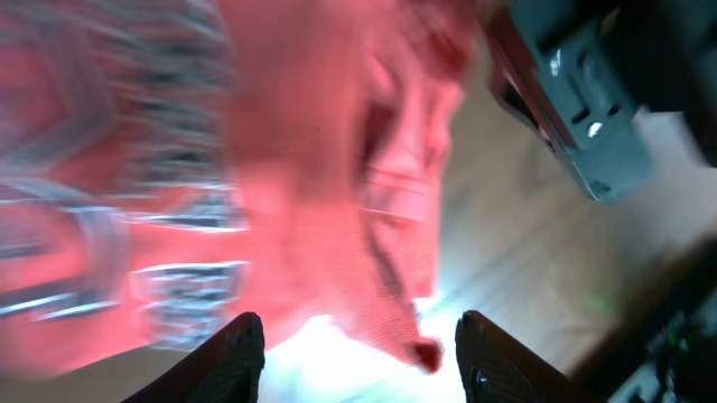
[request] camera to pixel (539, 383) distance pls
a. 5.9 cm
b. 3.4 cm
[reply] a.
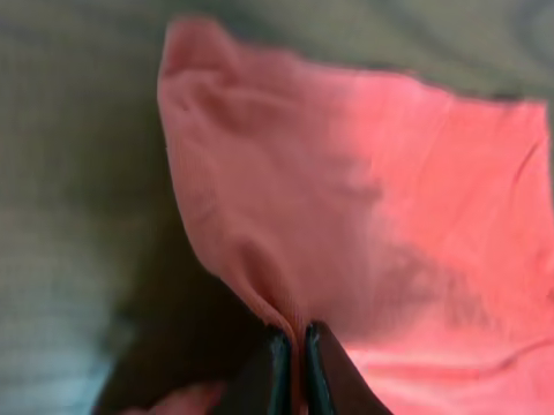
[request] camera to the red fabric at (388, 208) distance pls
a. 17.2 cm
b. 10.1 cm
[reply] a.
